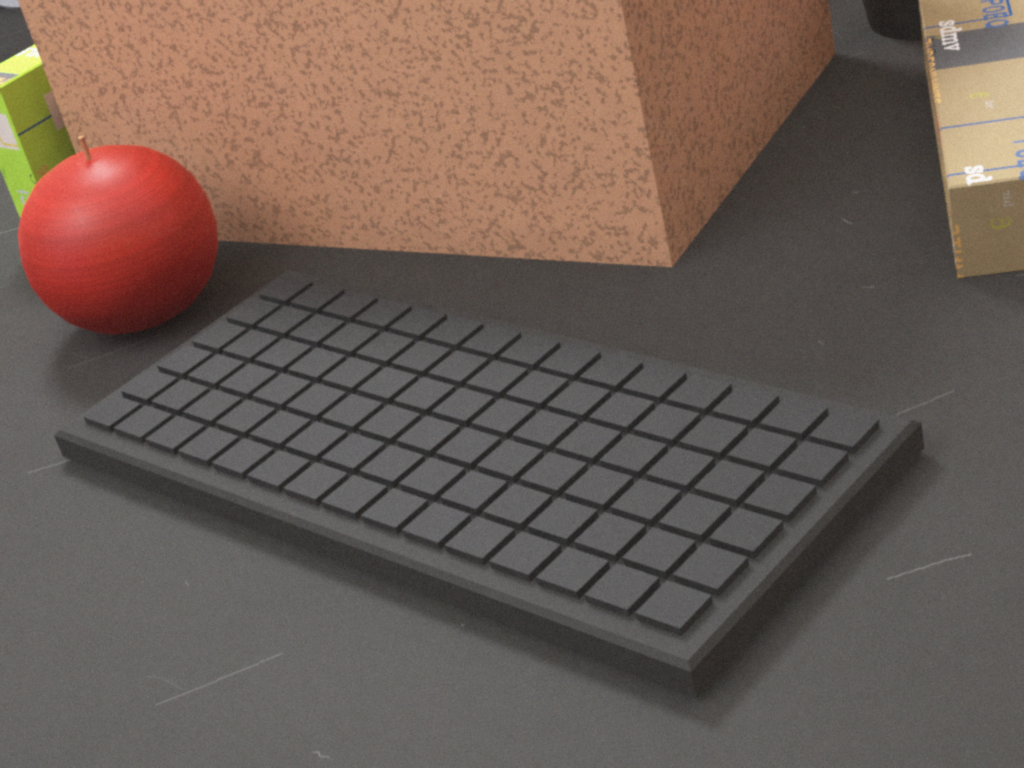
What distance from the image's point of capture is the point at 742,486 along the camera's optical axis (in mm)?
566

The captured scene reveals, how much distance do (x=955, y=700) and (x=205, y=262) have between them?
0.391 meters

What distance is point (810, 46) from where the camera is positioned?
0.838m

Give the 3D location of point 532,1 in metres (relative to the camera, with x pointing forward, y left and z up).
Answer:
(0.686, -0.008, 0.145)

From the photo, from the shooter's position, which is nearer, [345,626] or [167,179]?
[345,626]

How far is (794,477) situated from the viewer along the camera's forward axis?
0.567 metres

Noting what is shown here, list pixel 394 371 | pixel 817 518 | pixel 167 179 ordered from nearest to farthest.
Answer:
pixel 817 518
pixel 394 371
pixel 167 179

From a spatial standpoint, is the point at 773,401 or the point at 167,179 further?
the point at 167,179

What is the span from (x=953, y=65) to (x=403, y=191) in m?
0.233

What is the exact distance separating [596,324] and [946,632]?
0.747 feet

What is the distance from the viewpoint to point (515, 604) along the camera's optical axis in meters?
0.548

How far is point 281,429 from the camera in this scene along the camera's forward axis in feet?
2.147

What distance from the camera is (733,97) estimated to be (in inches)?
30.16

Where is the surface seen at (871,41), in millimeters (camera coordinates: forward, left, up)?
(870, -172, 164)

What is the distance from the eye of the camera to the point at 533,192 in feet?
2.423

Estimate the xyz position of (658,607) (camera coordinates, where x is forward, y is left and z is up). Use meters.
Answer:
(0.526, -0.042, -0.065)

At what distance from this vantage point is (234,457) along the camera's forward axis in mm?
645

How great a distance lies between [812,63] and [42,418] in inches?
15.07

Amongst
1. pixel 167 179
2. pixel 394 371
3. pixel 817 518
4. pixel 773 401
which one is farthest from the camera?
pixel 167 179

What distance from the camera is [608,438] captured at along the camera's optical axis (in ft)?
1.982

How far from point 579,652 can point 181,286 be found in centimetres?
29.2

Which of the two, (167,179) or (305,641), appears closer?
(305,641)

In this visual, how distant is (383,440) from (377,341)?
0.067m
